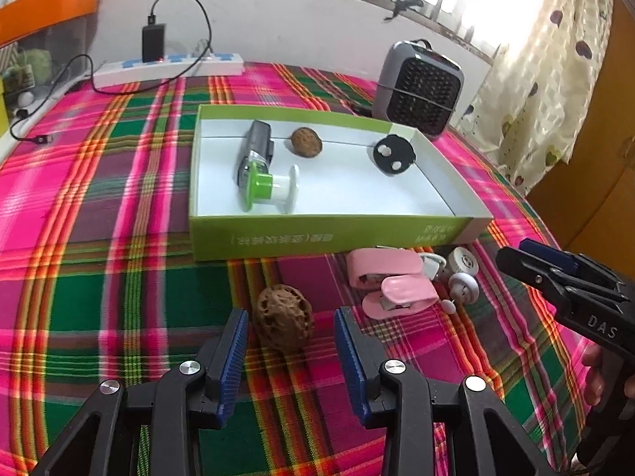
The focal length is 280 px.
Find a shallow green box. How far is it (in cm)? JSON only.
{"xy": [336, 235], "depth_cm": 15.9}
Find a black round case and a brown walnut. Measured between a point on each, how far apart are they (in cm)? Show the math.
Black round case: pixel (394, 154), depth ≈ 24.9 cm
Brown walnut: pixel (285, 316), depth ≈ 11.8 cm
Offset across the image ≈ 16.0 cm
Depth offset = 24.9 − 11.8 = 13.1 cm
Total distance = √(offset across the image² + depth offset²) = √(16.0² + 13.1²) = 20.7 cm
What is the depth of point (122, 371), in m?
0.105
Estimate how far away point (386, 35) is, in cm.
48.0
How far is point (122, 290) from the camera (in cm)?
13.1
